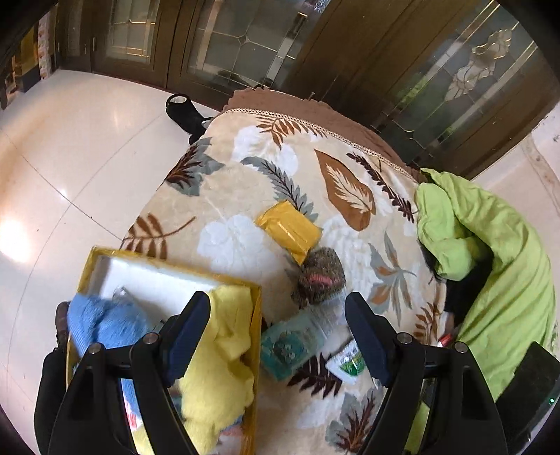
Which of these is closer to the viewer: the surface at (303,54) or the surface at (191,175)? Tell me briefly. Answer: Pretty sure it's the surface at (191,175).
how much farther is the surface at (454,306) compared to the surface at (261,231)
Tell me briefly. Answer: Something like 7.4 centimetres.
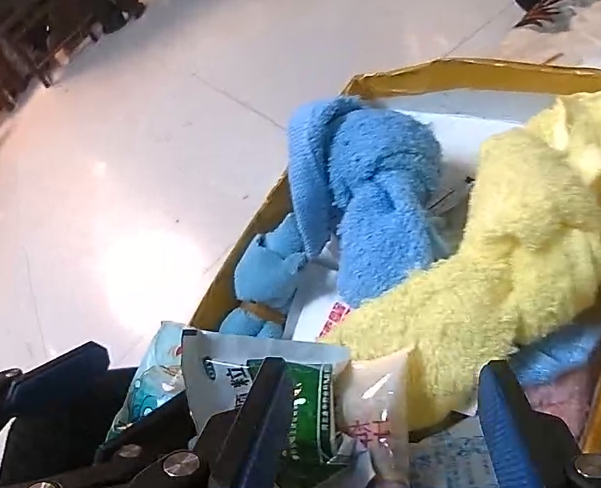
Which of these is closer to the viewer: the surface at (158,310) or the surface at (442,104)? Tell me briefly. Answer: Pretty sure it's the surface at (442,104).
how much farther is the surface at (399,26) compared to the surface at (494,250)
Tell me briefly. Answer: Something like 101.2 centimetres.
